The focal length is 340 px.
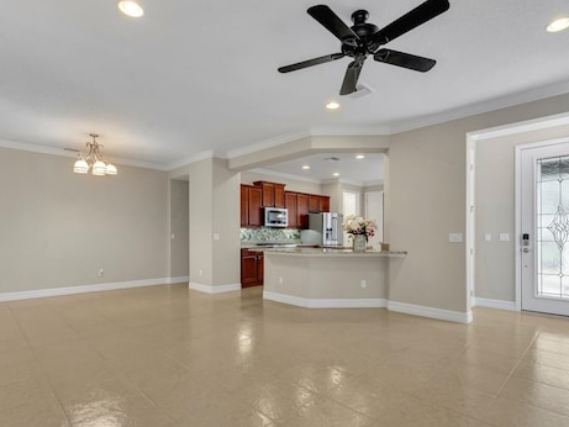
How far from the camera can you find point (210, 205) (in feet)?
21.9

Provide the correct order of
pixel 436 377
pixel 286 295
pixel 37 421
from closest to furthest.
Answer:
pixel 37 421
pixel 436 377
pixel 286 295

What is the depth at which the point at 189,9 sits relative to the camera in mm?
2468

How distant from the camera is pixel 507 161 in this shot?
17.0ft

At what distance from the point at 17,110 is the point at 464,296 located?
20.3 feet

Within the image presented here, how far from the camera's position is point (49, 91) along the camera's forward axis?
3872mm

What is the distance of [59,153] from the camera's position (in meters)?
6.47

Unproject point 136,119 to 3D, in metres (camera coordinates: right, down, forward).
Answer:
(-2.02, -1.28, 4.76)

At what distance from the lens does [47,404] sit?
92.6 inches

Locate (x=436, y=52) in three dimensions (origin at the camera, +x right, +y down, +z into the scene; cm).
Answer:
(133, -141, 303)

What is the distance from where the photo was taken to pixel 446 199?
15.0ft

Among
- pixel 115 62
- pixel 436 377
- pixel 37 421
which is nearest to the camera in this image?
pixel 37 421

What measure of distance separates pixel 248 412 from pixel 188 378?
774 millimetres

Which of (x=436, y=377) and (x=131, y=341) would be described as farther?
(x=131, y=341)

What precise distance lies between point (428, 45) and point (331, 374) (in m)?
2.88

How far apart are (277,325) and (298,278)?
51.4 inches

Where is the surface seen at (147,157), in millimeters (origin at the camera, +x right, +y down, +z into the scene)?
(-2815, -1142, 7152)

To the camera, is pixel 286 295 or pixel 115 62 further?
pixel 286 295

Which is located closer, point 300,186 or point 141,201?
point 141,201

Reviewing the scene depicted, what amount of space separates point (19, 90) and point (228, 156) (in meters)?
3.46

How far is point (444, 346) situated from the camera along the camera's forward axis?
11.4 ft

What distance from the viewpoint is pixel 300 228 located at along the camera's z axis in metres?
9.45

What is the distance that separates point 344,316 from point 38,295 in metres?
5.43
